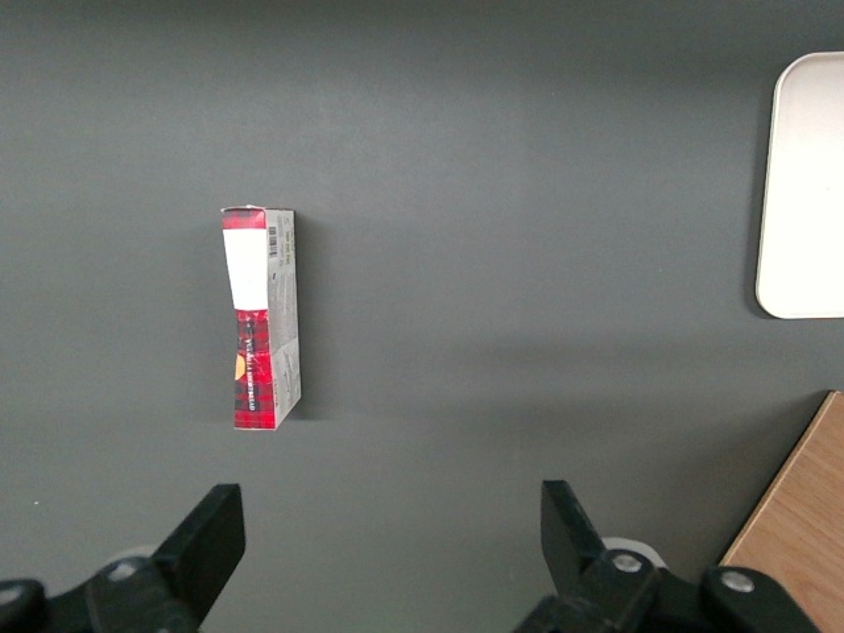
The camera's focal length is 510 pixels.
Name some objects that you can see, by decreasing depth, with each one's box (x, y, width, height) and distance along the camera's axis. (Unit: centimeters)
- white plastic tray: [757, 53, 87, 266], 53.8 cm
- brown wooden board: [721, 392, 123, 240], 52.9 cm
- red and white box: [223, 206, 78, 224], 44.3 cm

